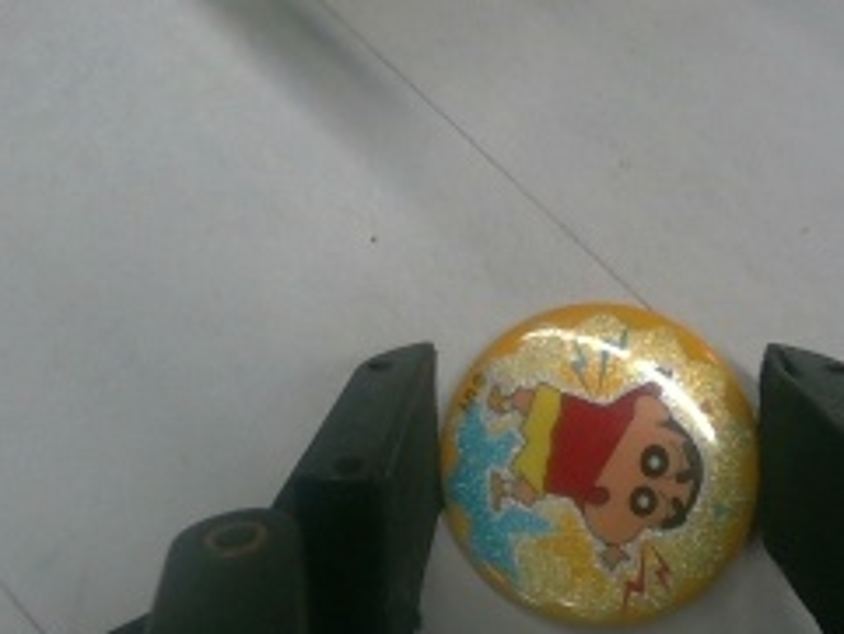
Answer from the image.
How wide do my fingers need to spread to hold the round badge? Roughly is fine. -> about 37 mm
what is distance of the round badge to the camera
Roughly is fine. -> about 89 mm
